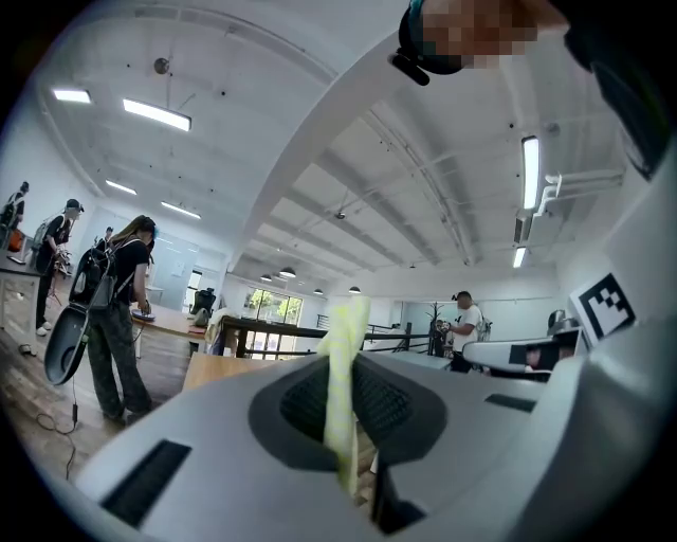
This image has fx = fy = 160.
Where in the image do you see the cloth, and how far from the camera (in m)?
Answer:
column 343, row 391, 0.08 m
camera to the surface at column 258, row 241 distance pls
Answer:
5.72 m
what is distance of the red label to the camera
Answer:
I'd need a view that shows the red label, and this one doesn't.
